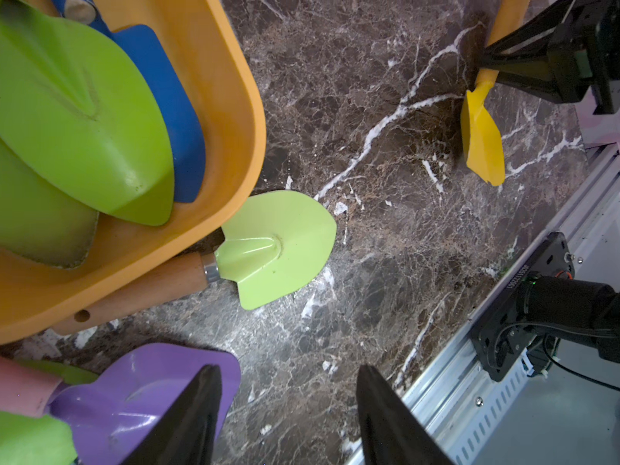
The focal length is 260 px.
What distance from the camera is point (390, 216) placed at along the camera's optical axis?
9.90 inches

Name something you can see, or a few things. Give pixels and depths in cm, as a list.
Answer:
- purple shovel [133, 394]: 13.6 cm
- yellow-orange storage box [242, 121]: 13.1 cm
- light-green shovel [279, 246]: 18.5 cm

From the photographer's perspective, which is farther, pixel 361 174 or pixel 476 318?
pixel 476 318

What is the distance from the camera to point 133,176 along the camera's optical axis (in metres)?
0.136

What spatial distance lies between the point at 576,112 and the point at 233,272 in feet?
1.722

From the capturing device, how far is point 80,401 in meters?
0.125

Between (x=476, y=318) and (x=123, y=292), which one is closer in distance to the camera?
(x=123, y=292)

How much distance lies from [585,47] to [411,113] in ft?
0.373

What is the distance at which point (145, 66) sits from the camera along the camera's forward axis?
0.143 m

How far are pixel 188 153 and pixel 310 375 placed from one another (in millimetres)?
185

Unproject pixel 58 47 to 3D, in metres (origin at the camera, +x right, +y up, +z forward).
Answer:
(-0.118, 0.082, 0.112)

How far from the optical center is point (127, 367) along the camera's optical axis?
0.449ft

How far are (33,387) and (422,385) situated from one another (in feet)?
0.994

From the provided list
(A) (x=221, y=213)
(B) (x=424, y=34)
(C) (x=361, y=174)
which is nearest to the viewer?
(A) (x=221, y=213)

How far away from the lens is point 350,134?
229 mm

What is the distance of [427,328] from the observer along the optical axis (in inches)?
10.93

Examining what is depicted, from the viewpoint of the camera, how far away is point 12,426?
11.6 cm

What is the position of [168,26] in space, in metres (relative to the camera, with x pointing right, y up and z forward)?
(-0.083, 0.112, 0.144)
